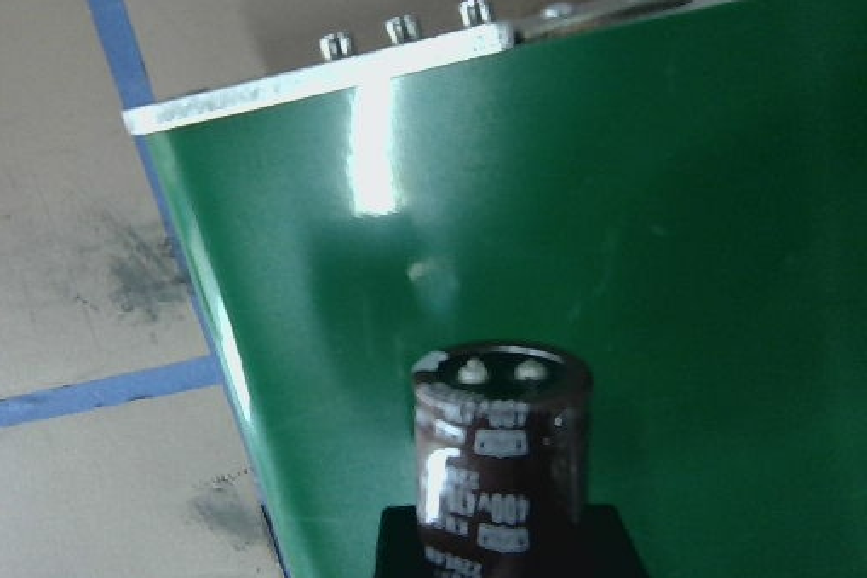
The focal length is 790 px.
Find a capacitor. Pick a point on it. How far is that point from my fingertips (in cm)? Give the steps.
Where the fingertips would meet: pixel (496, 555), depth ≈ 16.0 cm
Capacitor: pixel (501, 406), depth ≈ 12.0 cm
Ahead = object depth - fingertip depth = 12.0 - 16.0 = -4.0 cm
Right of the fingertips ≈ -0.2 cm
Down from the fingertips ≈ -3.7 cm
Total distance = √(ahead² + right² + down²) = √((-4.0)² + (-0.2)² + (-3.7)²) = 5.5 cm
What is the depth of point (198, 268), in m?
0.173
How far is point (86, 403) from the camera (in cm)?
26.3
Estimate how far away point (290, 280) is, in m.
0.171
